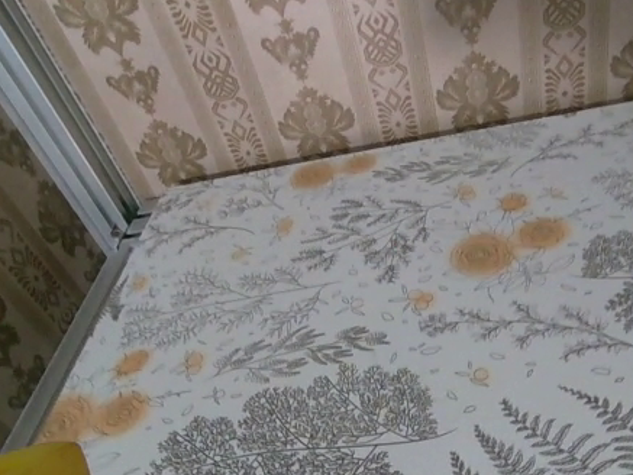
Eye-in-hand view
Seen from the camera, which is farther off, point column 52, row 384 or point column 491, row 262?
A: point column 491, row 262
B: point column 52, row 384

B

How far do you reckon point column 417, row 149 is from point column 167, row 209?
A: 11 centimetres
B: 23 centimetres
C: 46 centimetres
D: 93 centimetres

B

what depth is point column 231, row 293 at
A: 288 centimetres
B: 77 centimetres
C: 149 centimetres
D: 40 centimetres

D

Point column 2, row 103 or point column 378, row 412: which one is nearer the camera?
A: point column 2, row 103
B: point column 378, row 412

B

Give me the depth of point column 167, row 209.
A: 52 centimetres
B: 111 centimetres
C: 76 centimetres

A

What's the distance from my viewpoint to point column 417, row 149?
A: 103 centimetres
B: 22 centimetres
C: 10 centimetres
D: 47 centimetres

D

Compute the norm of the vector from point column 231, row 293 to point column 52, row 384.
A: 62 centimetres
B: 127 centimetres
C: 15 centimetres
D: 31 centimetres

C

